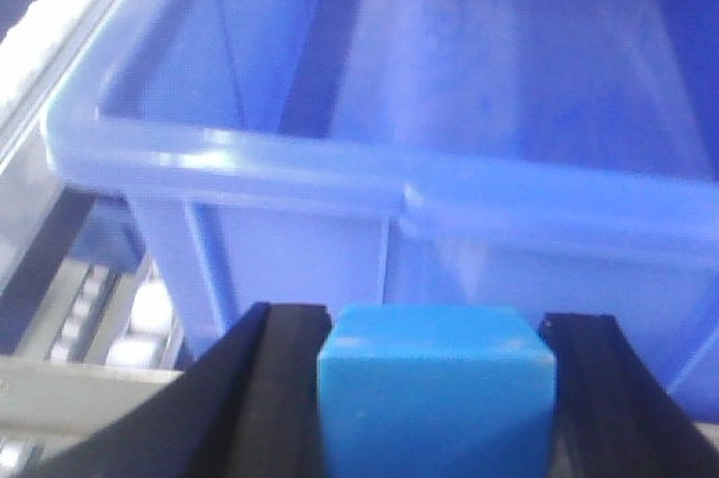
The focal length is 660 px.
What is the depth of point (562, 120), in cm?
50.7
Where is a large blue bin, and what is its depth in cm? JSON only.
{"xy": [586, 116], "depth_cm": 51.3}
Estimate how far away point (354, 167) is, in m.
0.215
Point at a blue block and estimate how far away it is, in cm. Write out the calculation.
Location: (437, 396)
Edge pixels: (323, 435), (548, 435)
Size in the image = 548 - 323 = 225 px
Real size ≈ 3.2 cm
Depth = focal length · real size / size in the image = 660 · 3.2 / 225 = 9.4 cm
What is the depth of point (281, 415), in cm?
8.9
